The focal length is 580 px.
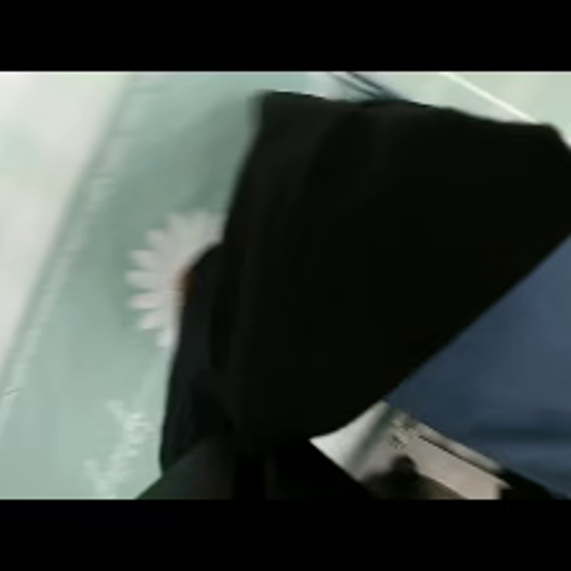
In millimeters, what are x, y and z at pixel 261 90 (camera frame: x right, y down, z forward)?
(10, -174, 448)

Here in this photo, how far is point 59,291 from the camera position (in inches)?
20.27

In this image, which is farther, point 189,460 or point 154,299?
point 154,299

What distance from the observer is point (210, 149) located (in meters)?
0.46

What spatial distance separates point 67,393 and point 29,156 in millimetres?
210

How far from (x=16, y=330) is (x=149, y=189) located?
0.595 ft

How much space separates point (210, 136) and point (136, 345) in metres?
0.18

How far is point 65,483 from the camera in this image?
55.4 cm

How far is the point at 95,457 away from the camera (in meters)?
0.54

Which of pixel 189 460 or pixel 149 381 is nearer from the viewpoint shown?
pixel 189 460

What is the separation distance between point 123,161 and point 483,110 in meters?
0.28

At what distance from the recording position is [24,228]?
518mm

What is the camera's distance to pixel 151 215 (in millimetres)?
484

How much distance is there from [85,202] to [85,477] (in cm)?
25.4

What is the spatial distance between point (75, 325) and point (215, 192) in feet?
0.56

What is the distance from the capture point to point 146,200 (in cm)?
48.3

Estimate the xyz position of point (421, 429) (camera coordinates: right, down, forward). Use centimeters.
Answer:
(14.2, 9.2, 47.8)

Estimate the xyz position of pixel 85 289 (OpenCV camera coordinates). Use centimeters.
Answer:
(-14.1, -2.5, 50.8)

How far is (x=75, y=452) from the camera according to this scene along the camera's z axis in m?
0.54

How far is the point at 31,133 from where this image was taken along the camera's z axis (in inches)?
19.44

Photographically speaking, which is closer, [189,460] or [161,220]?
[189,460]
